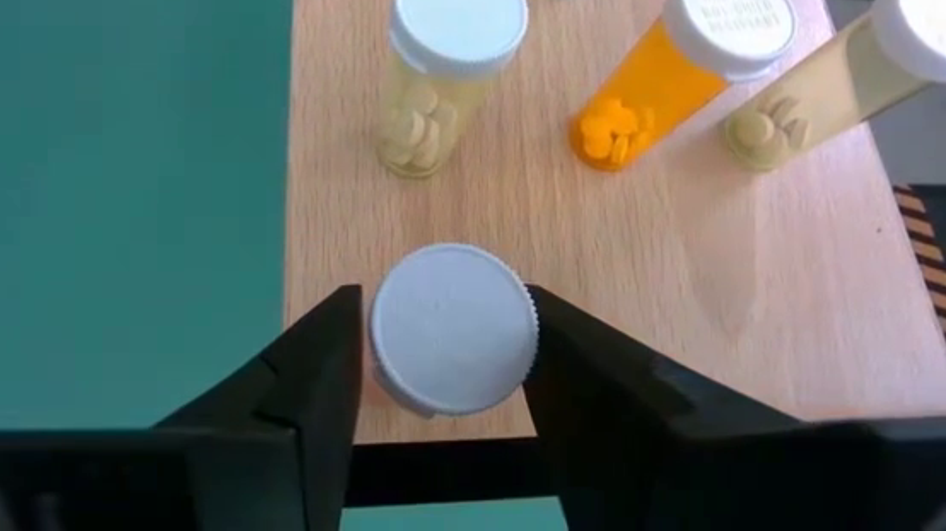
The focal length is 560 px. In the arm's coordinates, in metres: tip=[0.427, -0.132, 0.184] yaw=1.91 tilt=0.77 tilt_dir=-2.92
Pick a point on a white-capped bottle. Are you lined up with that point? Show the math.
White-capped bottle: pixel (453, 328)
Going straight down, the gripper lands at: (452, 315)
Error right in the picture ≈ -0.005 m
Error up in the picture ≈ -0.007 m
Picture right, in the arm's axes = (cos(yaw), sin(yaw)) = (cos(1.91), sin(1.91)) = (-0.333, 0.943)
Picture up, in the arm's axes = (-sin(yaw), cos(yaw)) = (-0.943, -0.333)
Move = error right * picture right + error up * picture up = -0.005 * (-0.333, 0.943) + (-0.007) * (-0.943, -0.333) = (0.008, -0.002) m
Target = tip + move = (0.427, -0.132) + (0.008, -0.002) = (0.435, -0.134) m
Length of the move = sqrt(0.008^2 + (-0.002)^2) = 0.008 m
Lined up (within 0.02 m)? 0.008 < 0.02, so yes
